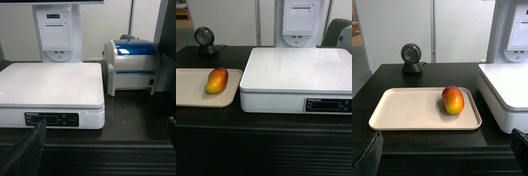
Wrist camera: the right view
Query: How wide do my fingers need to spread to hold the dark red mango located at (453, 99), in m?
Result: 0.06
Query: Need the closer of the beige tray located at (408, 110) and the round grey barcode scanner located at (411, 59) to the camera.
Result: beige tray
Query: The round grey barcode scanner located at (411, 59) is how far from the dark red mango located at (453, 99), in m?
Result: 0.36
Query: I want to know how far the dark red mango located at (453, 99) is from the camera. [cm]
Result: 44
